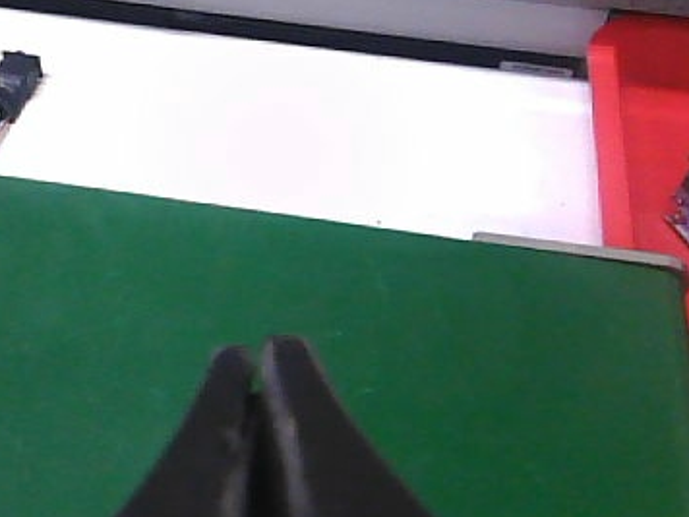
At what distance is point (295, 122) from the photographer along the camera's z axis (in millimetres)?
488

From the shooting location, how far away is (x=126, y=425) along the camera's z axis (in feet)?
1.016

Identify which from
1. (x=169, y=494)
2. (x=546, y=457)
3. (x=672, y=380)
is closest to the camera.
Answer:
(x=169, y=494)

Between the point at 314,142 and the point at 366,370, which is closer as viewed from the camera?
the point at 366,370

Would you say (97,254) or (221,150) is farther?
(221,150)

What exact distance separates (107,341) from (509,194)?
0.226m

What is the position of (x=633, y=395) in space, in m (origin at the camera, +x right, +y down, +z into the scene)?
(0.094, 0.044, 0.333)

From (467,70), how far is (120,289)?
0.855ft

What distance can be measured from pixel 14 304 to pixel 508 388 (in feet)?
0.562

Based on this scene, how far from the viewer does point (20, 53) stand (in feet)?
1.596

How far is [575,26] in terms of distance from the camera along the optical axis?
49.8 centimetres

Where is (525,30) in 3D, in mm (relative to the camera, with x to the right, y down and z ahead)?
(96, -121, 507)

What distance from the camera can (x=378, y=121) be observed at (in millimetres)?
494

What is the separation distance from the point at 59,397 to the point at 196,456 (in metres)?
0.241

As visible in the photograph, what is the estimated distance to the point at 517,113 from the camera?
0.505 m

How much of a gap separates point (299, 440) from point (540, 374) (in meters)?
0.255

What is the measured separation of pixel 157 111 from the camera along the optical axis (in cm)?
48.6

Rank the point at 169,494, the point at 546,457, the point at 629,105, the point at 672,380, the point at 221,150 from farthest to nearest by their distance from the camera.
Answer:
the point at 629,105 > the point at 221,150 > the point at 672,380 > the point at 546,457 > the point at 169,494

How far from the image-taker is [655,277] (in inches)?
14.23

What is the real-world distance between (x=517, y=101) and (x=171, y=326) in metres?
0.257

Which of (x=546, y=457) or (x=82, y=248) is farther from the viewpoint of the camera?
(x=82, y=248)

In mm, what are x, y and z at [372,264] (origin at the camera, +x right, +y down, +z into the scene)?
(10, 2, 353)

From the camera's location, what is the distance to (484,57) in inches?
20.65
